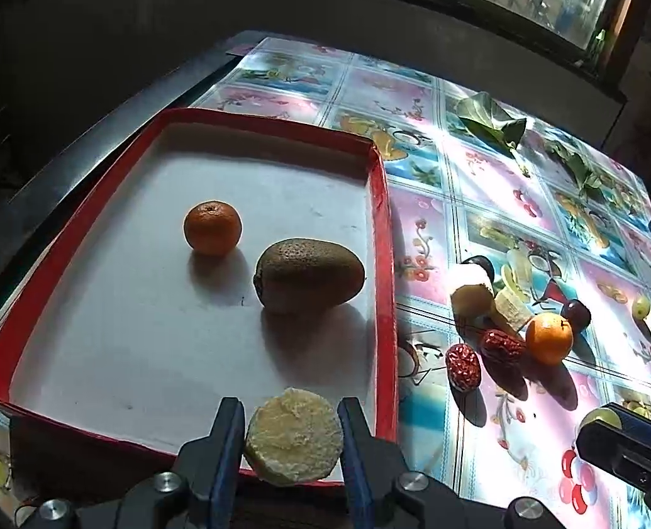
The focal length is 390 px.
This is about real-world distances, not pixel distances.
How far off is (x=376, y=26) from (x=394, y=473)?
1.381 meters

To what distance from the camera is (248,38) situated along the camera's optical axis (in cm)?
61.3

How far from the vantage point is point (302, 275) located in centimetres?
19.6

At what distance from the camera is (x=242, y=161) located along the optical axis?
0.321 meters

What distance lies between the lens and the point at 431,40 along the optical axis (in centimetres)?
114.4

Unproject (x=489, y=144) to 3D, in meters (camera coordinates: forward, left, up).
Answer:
(0.480, -0.224, 0.166)

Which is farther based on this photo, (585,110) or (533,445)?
(585,110)

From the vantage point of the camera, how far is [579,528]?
15.8cm

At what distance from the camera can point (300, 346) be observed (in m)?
0.210

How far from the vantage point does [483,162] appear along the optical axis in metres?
0.428

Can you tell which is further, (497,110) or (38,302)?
(497,110)

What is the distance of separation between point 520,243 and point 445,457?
0.227m

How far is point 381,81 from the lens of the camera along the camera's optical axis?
53.1 centimetres

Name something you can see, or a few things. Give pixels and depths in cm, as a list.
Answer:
- small tangerine (213, 228): 22.4 cm
- brown kiwi (309, 275): 19.7 cm
- red tray (383, 286): 22.6 cm

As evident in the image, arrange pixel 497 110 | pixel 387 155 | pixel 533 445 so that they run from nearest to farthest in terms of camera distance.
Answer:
pixel 533 445 < pixel 387 155 < pixel 497 110

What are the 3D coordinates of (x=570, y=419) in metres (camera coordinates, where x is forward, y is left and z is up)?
(0.213, -0.172, -0.099)

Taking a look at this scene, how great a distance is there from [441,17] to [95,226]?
51.27 inches
